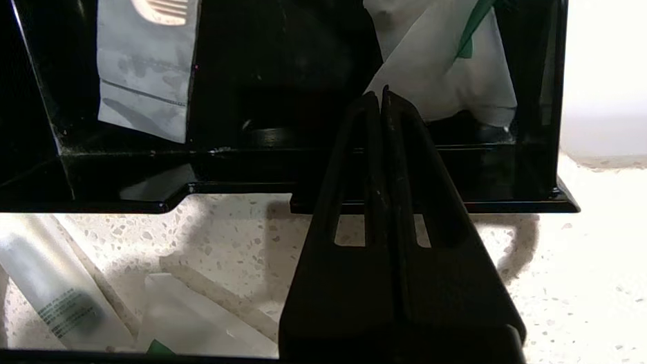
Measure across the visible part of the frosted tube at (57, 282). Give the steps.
Actual span ≈ 3.1 cm
Opposite edges: (29, 303), (83, 264)
Apparent span = √((83 - 29)² + (303 - 264)²) = 67 px
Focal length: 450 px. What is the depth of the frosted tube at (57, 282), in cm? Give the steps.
Depth = focal length · actual span / apparent span = 450 · 3.1 / 67 = 20.8 cm
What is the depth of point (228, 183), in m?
0.161
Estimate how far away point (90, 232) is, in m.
0.223
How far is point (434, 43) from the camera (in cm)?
14.6
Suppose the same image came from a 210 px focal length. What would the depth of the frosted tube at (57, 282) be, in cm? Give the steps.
Depth = focal length · actual span / apparent span = 210 · 3.1 / 67 = 9.7 cm
